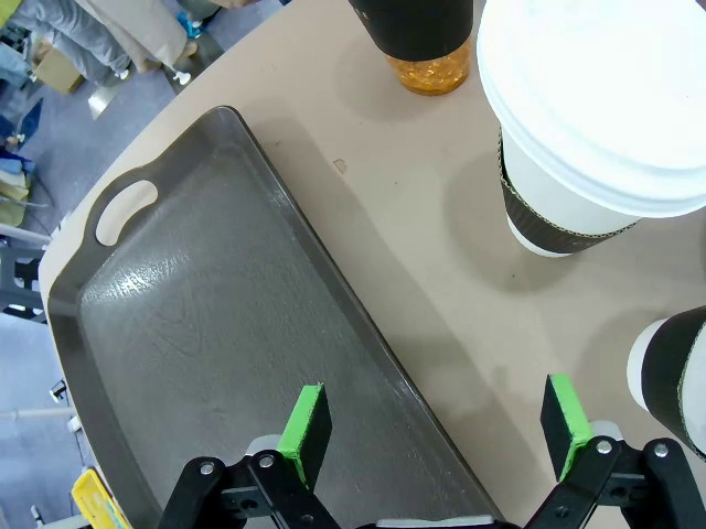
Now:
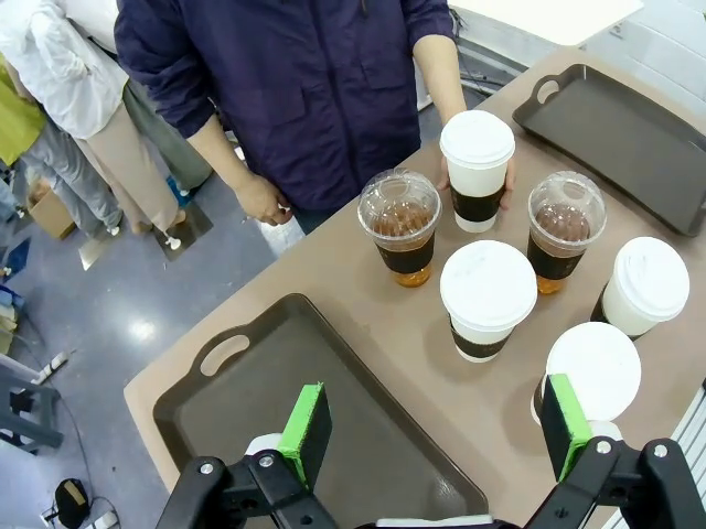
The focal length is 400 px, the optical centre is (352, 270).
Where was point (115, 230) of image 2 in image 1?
[124, 74]
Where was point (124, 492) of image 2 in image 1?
hidden
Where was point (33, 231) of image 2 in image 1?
[45, 92]
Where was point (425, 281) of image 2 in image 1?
[458, 84]
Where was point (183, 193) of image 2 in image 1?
[195, 24]
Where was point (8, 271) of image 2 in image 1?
[21, 138]
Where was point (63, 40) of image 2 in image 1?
out of view
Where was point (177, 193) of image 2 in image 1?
[186, 25]
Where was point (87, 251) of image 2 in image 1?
[97, 100]
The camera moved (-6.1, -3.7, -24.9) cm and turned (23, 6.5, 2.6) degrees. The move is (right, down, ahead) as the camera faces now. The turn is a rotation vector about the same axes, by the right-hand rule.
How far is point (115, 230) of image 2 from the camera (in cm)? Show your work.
Same point in image 1: (124, 74)
Lens distortion: too large to triangulate
Depth: about 214.8 cm
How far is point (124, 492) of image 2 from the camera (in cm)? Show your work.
Same point in image 1: hidden, so can't triangulate
Depth: about 132.4 cm
